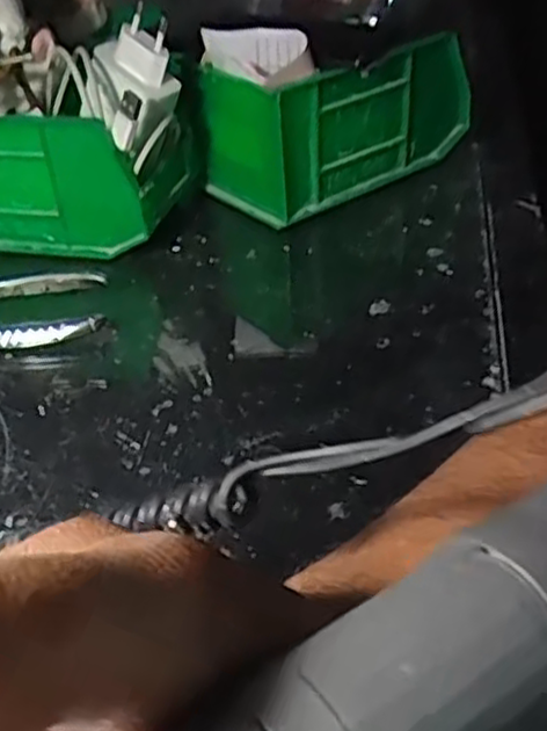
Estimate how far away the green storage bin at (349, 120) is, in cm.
54.5
